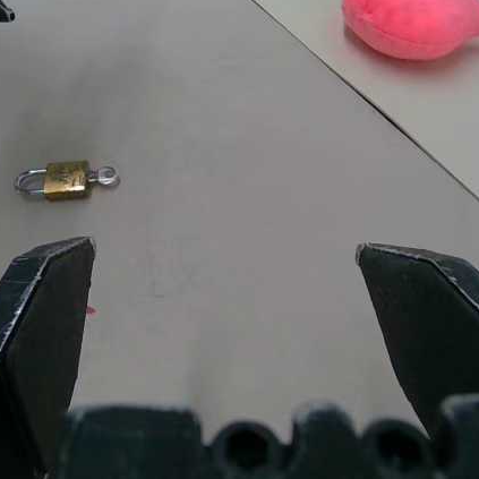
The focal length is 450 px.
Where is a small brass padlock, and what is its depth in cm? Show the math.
Location: (68, 179)
Opposite edges: (15, 185), (118, 175)
Size in pixels = sqrt((118 - 15)^2 + (185 - 175)^2) = 103 px
Actual size: about 5.9 cm
Distance from the camera = focal length * actual size / size in pixels = 450 * 5.9 / 103 = 25.8 cm
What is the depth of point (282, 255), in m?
0.23
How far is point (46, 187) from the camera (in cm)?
24.6
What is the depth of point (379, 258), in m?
0.09
